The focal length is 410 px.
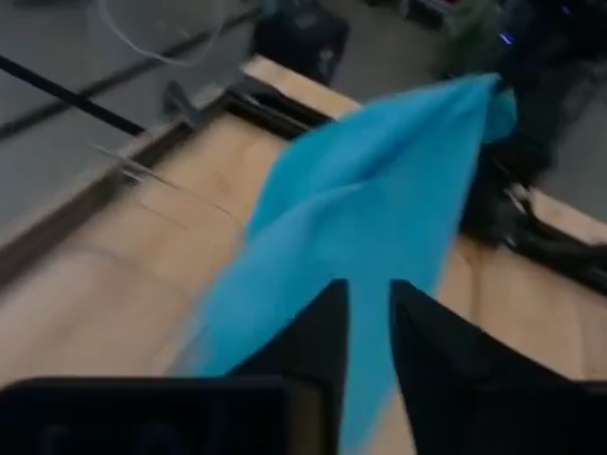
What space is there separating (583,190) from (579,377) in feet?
7.396

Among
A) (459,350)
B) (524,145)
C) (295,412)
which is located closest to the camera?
(295,412)

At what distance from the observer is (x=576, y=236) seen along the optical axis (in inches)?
22.07

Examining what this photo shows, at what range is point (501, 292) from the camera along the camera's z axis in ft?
1.547

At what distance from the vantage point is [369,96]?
2.365 m

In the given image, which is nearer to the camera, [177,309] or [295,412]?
[295,412]

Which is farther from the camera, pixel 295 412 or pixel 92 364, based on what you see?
pixel 92 364

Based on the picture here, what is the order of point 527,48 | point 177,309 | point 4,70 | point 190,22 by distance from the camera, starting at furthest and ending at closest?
point 190,22
point 4,70
point 177,309
point 527,48

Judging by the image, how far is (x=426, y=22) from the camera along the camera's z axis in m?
3.552

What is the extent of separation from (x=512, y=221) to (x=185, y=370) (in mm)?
428

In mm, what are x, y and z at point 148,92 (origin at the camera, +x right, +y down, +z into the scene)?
(-735, -643, 2024)

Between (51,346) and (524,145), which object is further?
(524,145)

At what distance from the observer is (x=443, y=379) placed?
0.219 ft

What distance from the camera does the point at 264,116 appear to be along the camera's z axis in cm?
56.2

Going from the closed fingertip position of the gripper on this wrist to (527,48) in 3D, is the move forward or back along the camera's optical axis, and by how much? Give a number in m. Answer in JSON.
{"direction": "forward", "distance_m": 0.164}

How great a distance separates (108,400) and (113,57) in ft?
8.001

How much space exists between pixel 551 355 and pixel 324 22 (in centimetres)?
188.2

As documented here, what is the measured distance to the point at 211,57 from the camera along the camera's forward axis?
242.3 cm

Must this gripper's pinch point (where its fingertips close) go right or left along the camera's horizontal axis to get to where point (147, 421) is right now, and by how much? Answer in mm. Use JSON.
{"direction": "left", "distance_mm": 33}

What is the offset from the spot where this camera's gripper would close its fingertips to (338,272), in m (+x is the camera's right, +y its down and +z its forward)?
(-0.004, -0.001, 0.067)

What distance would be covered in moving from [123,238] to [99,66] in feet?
6.558

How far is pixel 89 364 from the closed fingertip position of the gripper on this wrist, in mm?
271

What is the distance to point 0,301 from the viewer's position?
0.319 meters

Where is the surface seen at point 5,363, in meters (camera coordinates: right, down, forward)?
(-0.200, 0.092, 0.291)

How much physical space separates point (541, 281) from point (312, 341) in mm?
537

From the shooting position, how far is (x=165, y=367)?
31.6cm

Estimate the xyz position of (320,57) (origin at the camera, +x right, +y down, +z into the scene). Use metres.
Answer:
(0.082, -0.788, 1.901)
